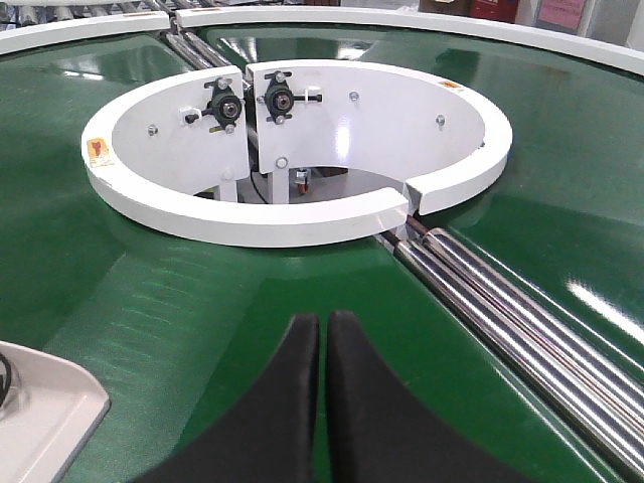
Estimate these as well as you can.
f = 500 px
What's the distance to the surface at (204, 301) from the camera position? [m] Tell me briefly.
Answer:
From where the picture was taken, the surface at (204, 301) is about 0.485 m away.
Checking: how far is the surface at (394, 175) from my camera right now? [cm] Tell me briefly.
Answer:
Measured from the camera, the surface at (394, 175) is 105.6 cm away.
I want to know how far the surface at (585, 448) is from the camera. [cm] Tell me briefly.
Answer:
The depth of the surface at (585, 448) is 36.7 cm.
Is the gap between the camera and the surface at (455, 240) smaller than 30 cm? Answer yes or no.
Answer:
no
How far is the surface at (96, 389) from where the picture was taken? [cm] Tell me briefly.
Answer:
Along the camera's viewing axis, the surface at (96, 389) is 38.6 cm out.
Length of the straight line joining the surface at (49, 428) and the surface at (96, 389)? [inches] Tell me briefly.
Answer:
The Euclidean distance from the surface at (49, 428) to the surface at (96, 389) measures 1.5 in.
